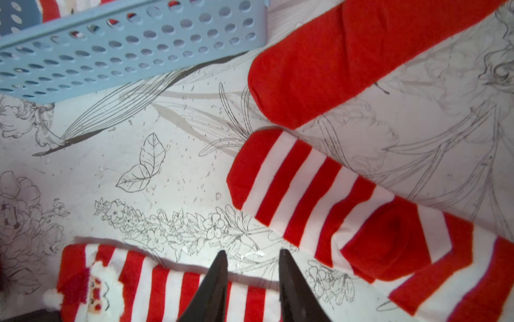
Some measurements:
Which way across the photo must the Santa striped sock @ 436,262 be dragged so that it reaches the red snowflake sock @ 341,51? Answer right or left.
left
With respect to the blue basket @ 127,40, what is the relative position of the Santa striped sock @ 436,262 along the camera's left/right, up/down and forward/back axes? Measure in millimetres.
228 to the right, then 154 down, then 13 back
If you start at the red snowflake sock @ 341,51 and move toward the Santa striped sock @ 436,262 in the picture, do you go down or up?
down
